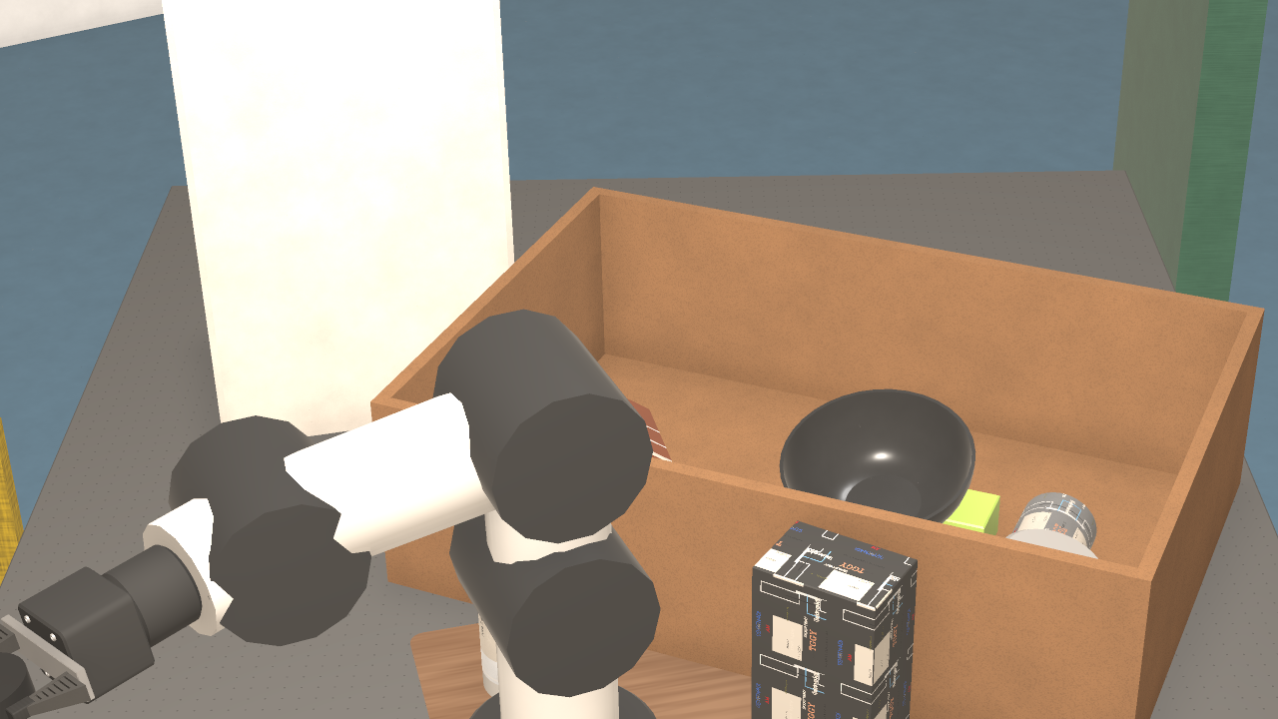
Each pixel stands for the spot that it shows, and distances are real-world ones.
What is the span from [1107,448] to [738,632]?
431 millimetres

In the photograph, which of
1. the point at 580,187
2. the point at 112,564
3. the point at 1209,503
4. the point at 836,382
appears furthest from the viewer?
the point at 580,187

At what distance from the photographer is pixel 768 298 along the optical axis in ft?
6.442

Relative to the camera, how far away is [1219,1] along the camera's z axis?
100.67 inches

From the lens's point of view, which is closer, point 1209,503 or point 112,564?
point 1209,503

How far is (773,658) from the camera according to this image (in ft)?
5.053

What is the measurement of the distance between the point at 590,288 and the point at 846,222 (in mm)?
397

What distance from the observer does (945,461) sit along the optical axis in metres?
1.784

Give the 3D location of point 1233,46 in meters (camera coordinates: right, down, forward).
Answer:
(0.697, -0.367, 2.585)

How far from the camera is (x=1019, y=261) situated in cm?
221.7

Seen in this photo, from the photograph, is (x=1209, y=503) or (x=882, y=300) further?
(x=882, y=300)

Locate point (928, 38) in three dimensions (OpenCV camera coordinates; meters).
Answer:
(0.622, -0.691, 4.745)

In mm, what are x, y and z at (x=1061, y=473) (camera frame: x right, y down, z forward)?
(361, 98, 1881)

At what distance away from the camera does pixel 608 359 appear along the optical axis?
2.061 m

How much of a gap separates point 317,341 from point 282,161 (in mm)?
175

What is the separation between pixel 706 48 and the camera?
15.498ft

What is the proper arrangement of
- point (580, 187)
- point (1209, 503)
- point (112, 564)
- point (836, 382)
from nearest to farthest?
point (1209, 503)
point (112, 564)
point (836, 382)
point (580, 187)

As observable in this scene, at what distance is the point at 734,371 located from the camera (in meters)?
2.018

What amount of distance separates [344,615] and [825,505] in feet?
1.139

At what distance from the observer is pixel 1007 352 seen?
1887mm

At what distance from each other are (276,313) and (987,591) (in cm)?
69.4

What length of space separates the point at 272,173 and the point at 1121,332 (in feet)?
2.355
